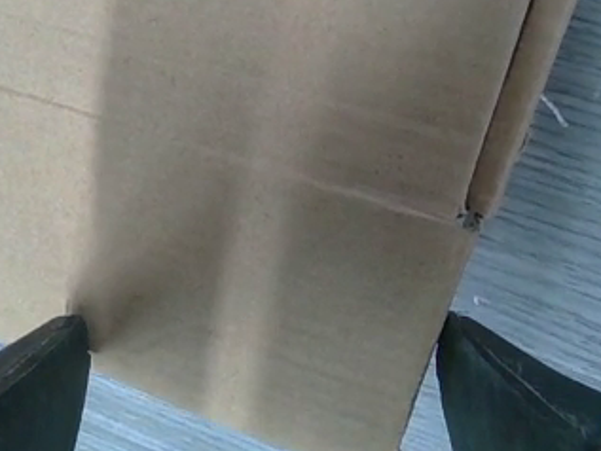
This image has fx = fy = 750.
> Which is at a greater distance from the camera, the spot at pixel (x=493, y=450) or the spot at pixel (x=84, y=213)?
the spot at pixel (x=84, y=213)
> Tell me how far into the scene the spot at pixel (x=10, y=332) sits, measured from the camera.
15.4 centimeters
> Which of the spot at pixel (x=169, y=351) and the spot at pixel (x=325, y=163) is at the front, depth-wise?
the spot at pixel (x=325, y=163)
> Which has more distance from the camera: the spot at pixel (x=560, y=410) or the spot at pixel (x=54, y=171)?
the spot at pixel (x=54, y=171)
> Please estimate how far the spot at pixel (x=169, y=351) lies from the spot at pixel (x=493, y=450).
6.3 centimeters
